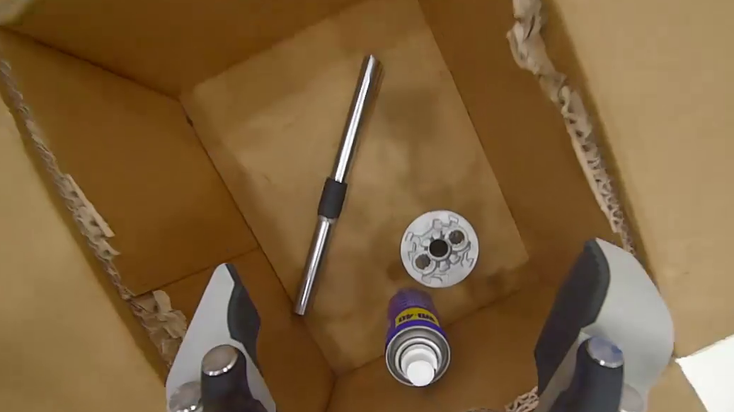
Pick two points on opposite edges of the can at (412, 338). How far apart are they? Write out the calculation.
Physical span ~ 4.1 cm
Opposite edges: (385, 338), (446, 338)
Span in the image = 446 - 385 = 61 px
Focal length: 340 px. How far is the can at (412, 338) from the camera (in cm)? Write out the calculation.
Depth = focal length * physical span / span in the image = 340 * 4.1 / 61 = 22.9 cm
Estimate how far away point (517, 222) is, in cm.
30.4
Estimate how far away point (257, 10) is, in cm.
22.4
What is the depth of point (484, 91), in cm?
24.1
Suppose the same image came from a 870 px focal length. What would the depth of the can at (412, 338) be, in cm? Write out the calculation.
Depth = focal length * physical span / span in the image = 870 * 4.1 / 61 = 58.5 cm
